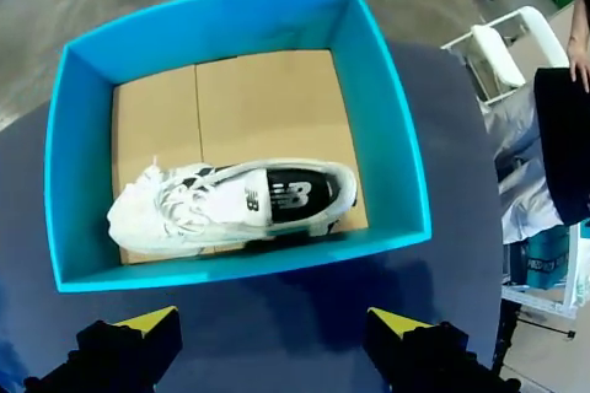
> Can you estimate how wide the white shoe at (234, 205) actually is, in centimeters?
7.5cm or so.
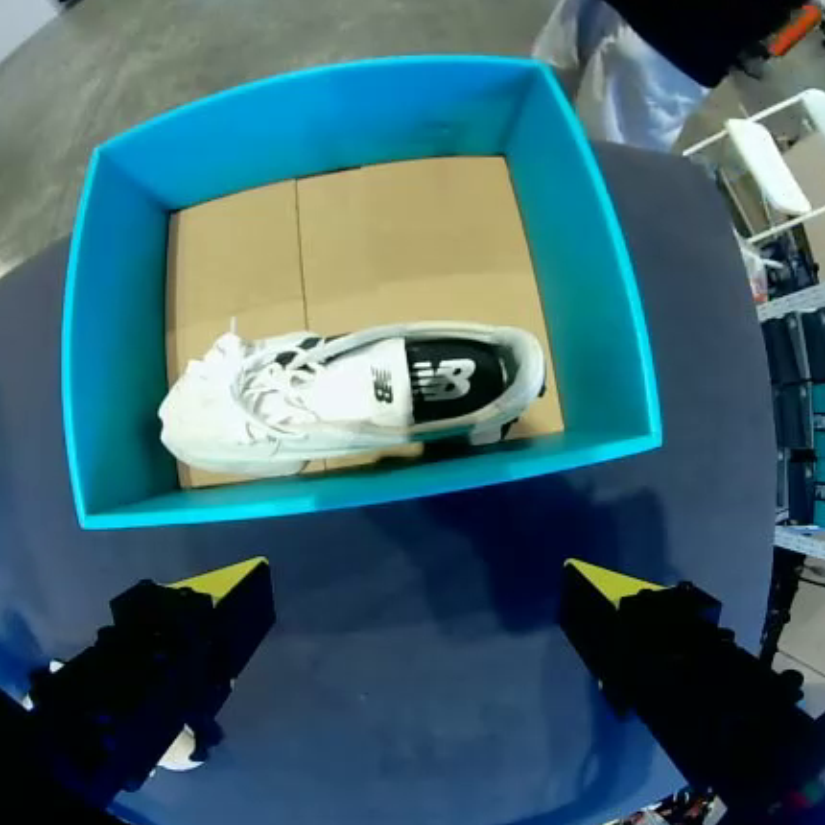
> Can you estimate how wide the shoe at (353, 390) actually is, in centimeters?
7.4cm or so.
